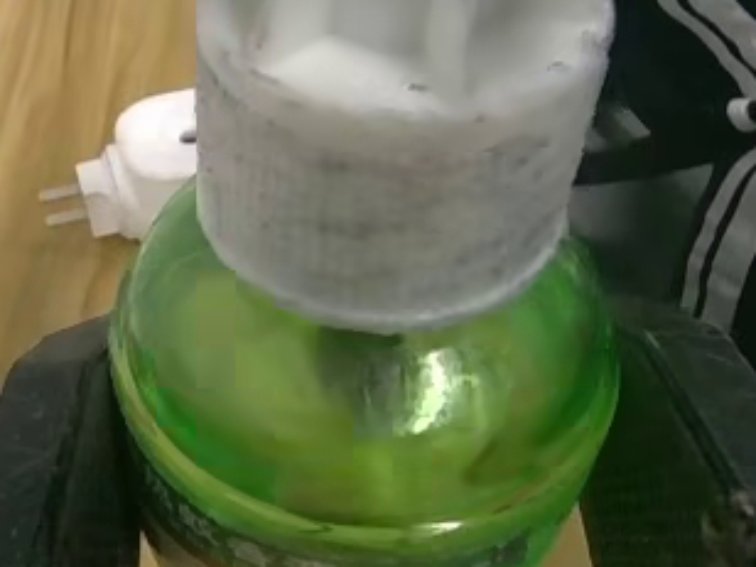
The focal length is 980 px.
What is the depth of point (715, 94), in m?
0.80
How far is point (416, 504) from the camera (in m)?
0.07
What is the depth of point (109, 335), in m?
0.08
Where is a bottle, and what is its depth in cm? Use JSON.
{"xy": [359, 497], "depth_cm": 6.7}
